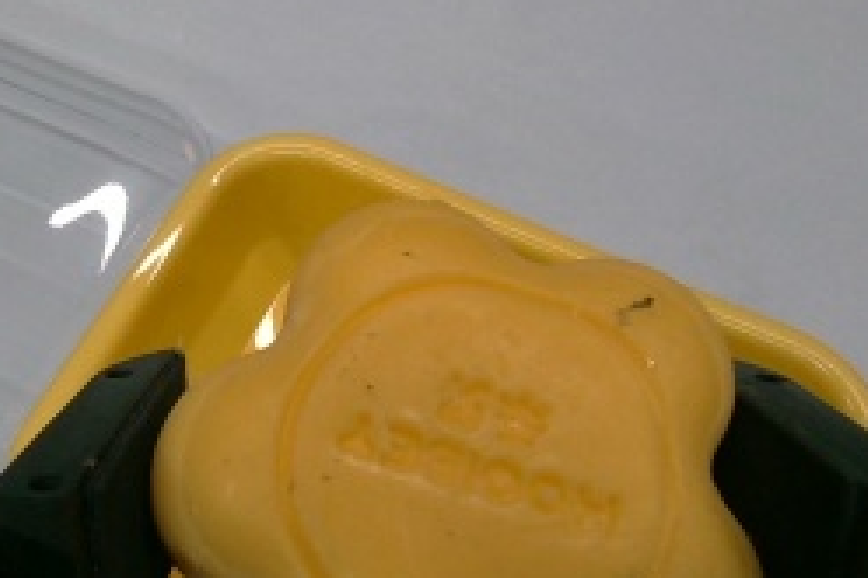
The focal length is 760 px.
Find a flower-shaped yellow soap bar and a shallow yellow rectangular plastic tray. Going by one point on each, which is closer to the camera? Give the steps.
Flower-shaped yellow soap bar: pixel (442, 509), depth ≈ 6.0 cm
Shallow yellow rectangular plastic tray: pixel (194, 303), depth ≈ 14.2 cm
Comparison: 6.0 < 14.2
Closer: flower-shaped yellow soap bar
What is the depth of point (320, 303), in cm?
6.9
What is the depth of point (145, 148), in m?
0.184
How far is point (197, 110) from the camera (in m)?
0.189
